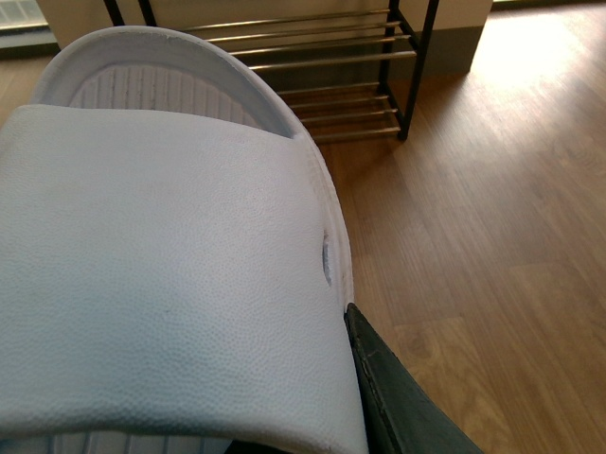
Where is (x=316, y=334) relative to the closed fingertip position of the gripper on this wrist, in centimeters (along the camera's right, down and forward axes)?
(-0.5, -0.4, -3.2)

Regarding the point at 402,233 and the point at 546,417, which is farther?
the point at 402,233

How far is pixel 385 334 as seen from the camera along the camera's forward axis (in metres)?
0.540

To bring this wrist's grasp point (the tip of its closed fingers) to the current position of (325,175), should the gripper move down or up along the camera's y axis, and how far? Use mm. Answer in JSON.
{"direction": "up", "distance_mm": 38}

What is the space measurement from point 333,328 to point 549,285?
0.640 meters

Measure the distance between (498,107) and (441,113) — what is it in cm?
14.2

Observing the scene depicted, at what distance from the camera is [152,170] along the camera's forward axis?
72 millimetres

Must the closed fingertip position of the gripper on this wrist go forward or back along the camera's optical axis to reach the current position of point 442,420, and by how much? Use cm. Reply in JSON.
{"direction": "back", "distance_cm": 4.0}

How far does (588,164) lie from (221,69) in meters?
0.883

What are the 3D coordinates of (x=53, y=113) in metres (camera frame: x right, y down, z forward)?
(-0.056, -0.026, 0.084)

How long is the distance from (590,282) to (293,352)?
69.4 centimetres

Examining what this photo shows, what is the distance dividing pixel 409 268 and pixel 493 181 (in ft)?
0.910

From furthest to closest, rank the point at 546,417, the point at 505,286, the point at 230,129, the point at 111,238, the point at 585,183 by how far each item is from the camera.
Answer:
1. the point at 585,183
2. the point at 505,286
3. the point at 546,417
4. the point at 230,129
5. the point at 111,238

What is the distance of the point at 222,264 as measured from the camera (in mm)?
63

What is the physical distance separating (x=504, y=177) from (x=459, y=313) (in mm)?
327

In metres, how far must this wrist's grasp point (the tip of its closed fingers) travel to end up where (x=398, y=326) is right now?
0.479

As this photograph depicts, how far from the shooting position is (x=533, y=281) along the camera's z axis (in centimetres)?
58.9

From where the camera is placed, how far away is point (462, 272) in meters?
0.600

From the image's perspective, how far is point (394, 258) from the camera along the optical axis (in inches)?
24.44

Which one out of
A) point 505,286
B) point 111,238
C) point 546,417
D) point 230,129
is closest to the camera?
point 111,238

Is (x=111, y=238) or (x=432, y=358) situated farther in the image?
(x=432, y=358)

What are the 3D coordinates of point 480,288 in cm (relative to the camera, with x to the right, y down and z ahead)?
(27.5, 8.9, 58.3)

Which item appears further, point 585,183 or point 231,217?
point 585,183

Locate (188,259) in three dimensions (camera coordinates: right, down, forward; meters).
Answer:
(-0.019, 0.005, 0.062)

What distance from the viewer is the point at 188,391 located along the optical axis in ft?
0.174

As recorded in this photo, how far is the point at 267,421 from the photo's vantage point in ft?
0.179

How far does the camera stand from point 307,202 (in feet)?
0.279
